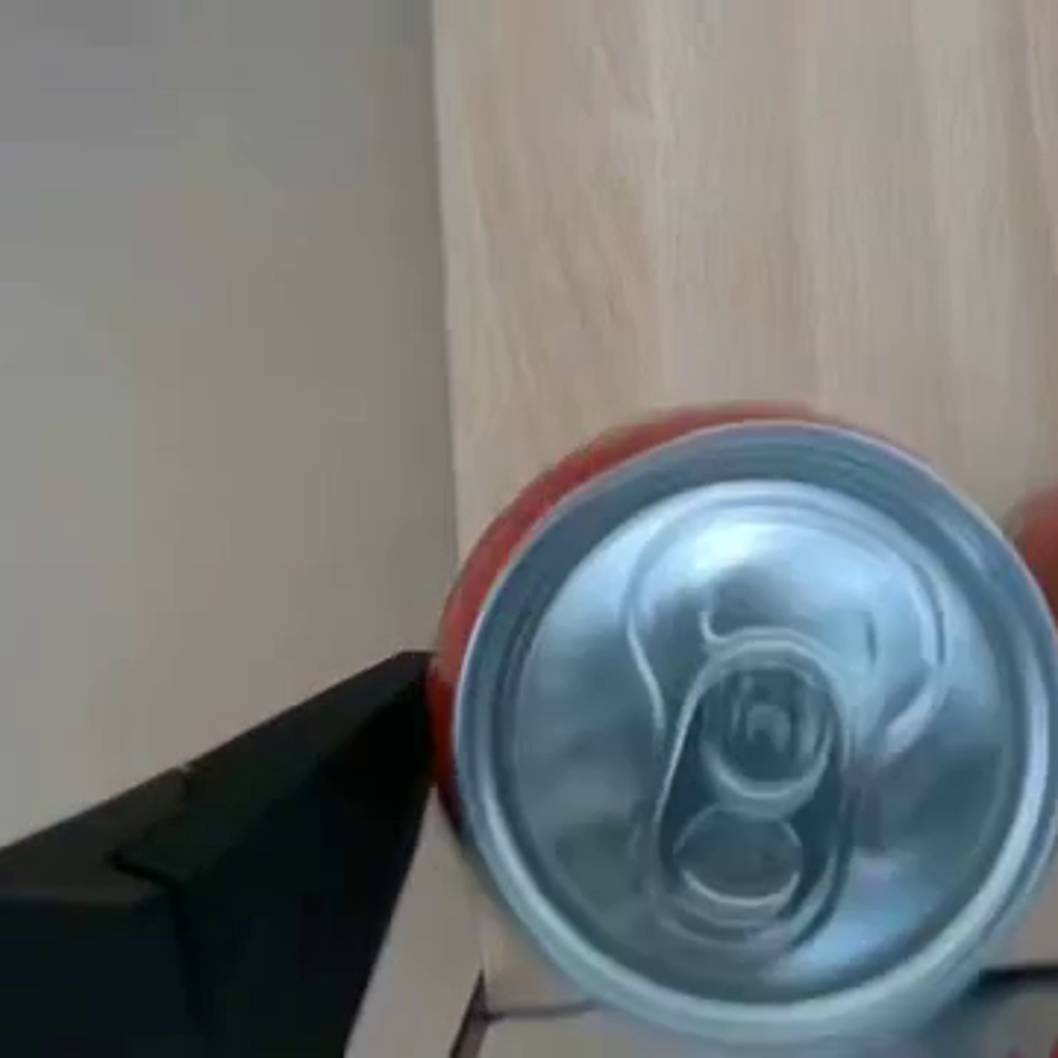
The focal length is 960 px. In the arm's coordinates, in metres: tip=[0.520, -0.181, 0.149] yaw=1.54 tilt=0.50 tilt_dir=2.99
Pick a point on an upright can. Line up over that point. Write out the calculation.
Upright can: pixel (745, 721)
Where the gripper would land: (750, 695)
Gap right in the picture: about -0.003 m
Gap up in the picture: about -0.002 m
Picture right, in the arm's axes = (cos(yaw), sin(yaw)) = (cos(1.54), sin(1.54)) = (0.031, 1.000)
Picture up, in the arm's axes = (-sin(yaw), cos(yaw)) = (-1.000, 0.031)
Move = gap right * picture right + gap up * picture up = -0.003 * (0.031, 1.000) + (-0.002) * (-1.000, 0.031) = (0.002, -0.003) m
New position = tip + move = (0.520, -0.181) + (0.002, -0.003) = (0.522, -0.184) m
Length of the move = sqrt(0.002^2 + (-0.003)^2) = 0.004 m
Lined up before moving (within 0.02 m)? 0.004 < 0.02, so yes
